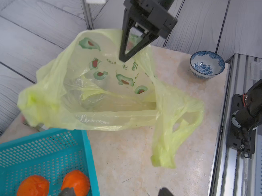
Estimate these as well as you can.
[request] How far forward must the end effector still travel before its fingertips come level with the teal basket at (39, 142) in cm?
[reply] Looks like 25.0 cm.
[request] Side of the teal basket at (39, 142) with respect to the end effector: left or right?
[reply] left
